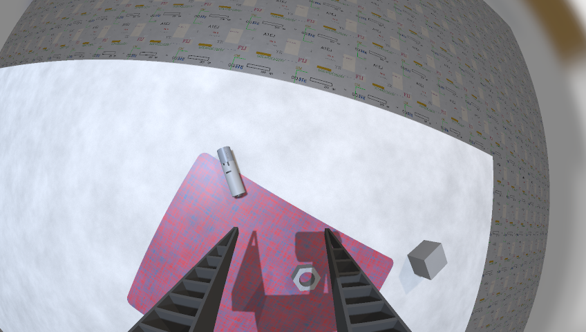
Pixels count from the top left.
depth to the block at (428,259) (cm)	21.4
the spot at pixel (395,79) vs the nut at (309,283) nearer camera	nut at (309,283)
closest to lens, the spot at pixel (412,93) or the spot at pixel (441,29)	spot at pixel (412,93)
